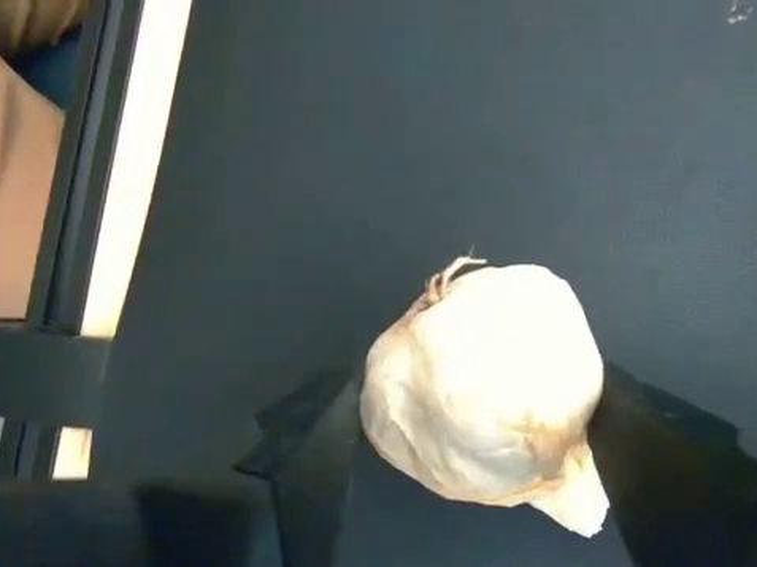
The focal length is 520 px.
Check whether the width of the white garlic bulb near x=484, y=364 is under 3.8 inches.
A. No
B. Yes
B.
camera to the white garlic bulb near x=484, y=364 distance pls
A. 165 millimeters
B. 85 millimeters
B.
